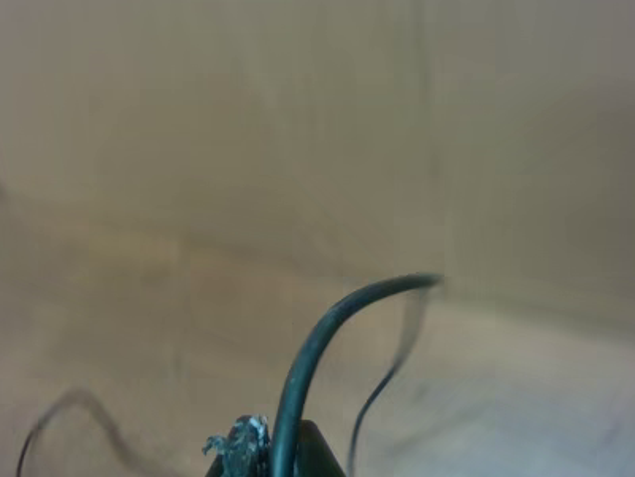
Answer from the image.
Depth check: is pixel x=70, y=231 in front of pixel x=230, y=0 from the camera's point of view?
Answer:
No.
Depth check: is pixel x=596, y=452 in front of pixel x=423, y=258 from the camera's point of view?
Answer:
Yes.
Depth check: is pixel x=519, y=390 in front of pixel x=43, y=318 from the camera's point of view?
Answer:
Yes.
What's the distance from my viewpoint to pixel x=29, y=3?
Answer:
48.1 cm.
